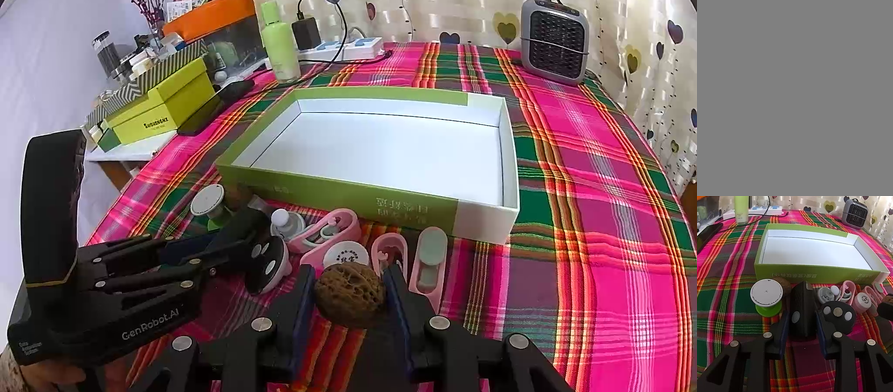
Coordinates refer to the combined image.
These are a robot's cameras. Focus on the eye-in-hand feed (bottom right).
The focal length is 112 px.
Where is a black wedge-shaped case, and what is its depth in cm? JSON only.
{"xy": [802, 307], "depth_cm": 10.9}
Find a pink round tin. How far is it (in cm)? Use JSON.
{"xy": [862, 301], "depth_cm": 13.7}
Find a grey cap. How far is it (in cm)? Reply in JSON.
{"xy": [824, 296], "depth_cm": 13.9}
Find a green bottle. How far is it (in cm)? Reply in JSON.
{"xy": [741, 203], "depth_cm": 23.3}
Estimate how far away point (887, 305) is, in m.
0.097
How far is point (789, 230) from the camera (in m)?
0.234
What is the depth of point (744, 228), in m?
0.266
